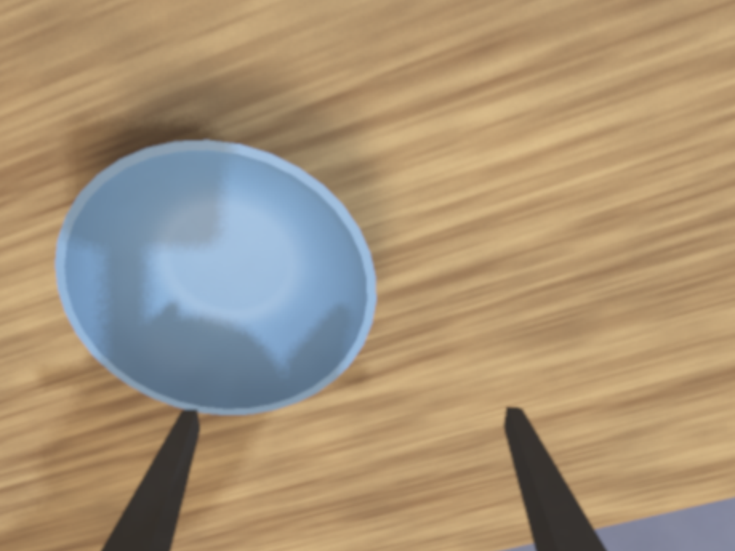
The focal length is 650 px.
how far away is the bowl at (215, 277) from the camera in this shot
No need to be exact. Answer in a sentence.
The camera is separated from the bowl at (215, 277) by 246mm.
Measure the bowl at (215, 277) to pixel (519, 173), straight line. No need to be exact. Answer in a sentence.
Measured in 3D, the distance from the bowl at (215, 277) to pixel (519, 173) is 118mm.
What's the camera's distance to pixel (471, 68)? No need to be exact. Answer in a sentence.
Pixel (471, 68) appears at a camera distance of 214mm.
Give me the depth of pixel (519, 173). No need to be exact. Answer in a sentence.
The camera is separated from pixel (519, 173) by 233mm.
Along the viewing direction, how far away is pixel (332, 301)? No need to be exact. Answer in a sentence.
The image puts pixel (332, 301) at a depth of 242mm.
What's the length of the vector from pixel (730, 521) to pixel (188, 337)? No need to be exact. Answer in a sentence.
Pixel (730, 521) and pixel (188, 337) are 600mm apart.
